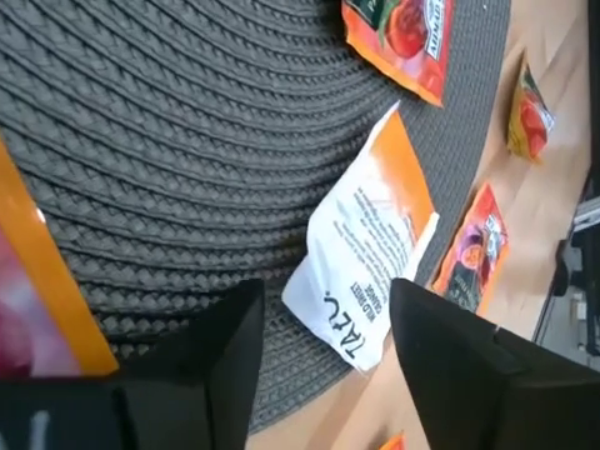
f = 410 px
Q: Compute the displacement from the fingertips to the white-and-orange sachet at (370, 255) in the end-effector frame. Round it.
A: 1 centimetre to the right, 0 centimetres up, 2 centimetres forward
